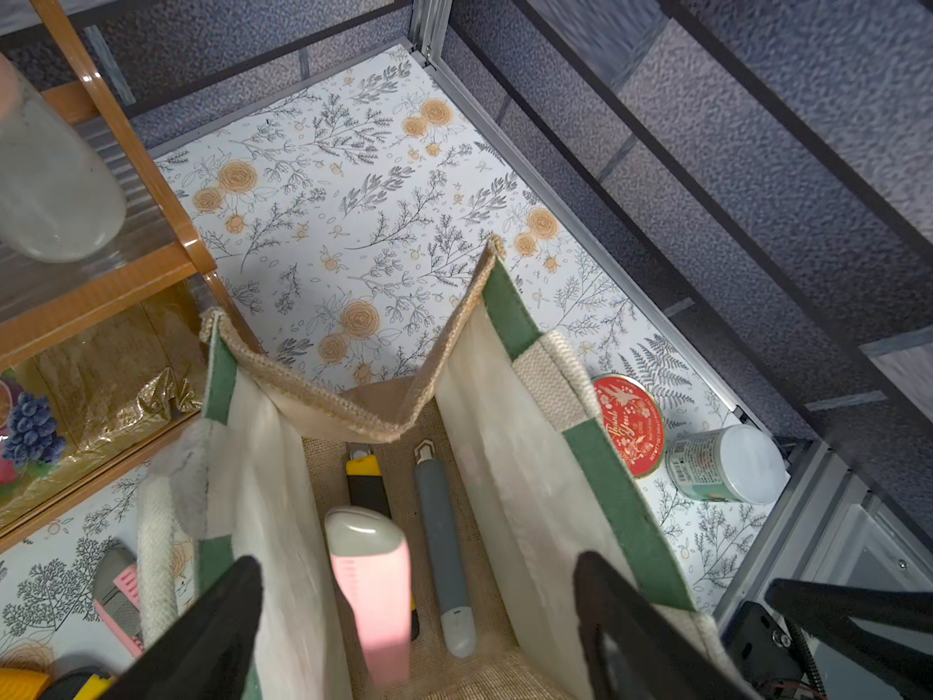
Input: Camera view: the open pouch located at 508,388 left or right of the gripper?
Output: right
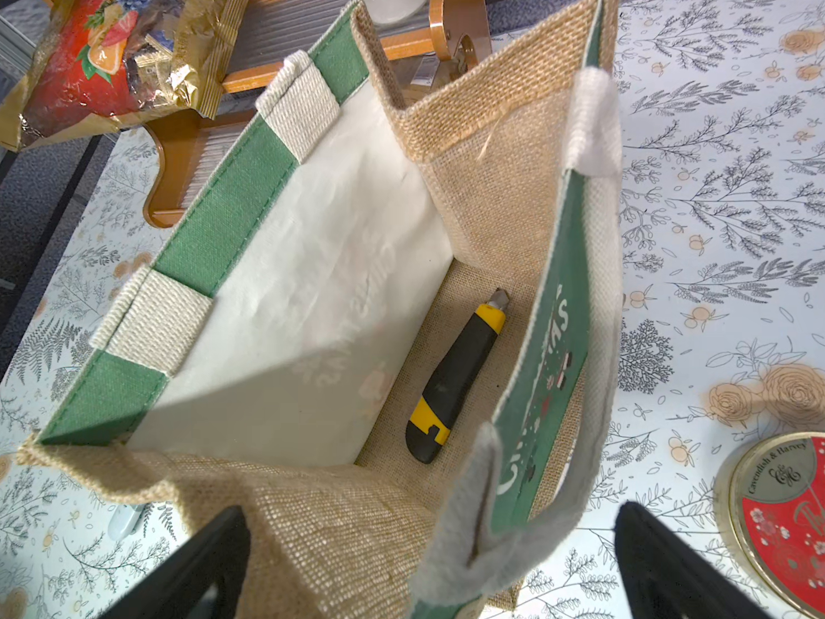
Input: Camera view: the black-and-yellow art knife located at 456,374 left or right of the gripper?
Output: right
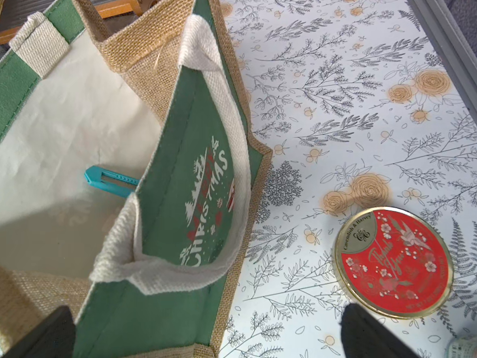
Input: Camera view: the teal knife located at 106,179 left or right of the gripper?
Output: left
